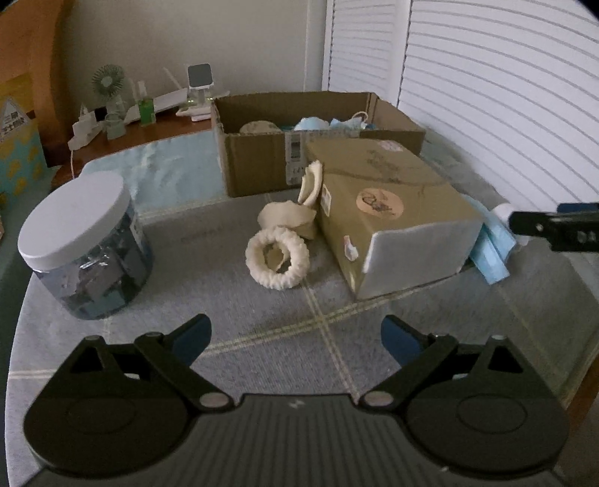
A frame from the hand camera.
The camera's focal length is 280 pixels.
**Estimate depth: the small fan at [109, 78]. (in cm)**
The depth is 48.6 cm.

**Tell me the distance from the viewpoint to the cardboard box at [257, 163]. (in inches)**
9.7 in from the camera.

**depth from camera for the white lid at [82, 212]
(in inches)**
I'd estimate 5.5 in.

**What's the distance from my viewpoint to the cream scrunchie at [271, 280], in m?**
I'd estimate 0.184 m.

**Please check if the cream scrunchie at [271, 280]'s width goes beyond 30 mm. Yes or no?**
Yes.

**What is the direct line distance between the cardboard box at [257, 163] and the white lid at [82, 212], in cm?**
About 15.8 cm, straight-line.

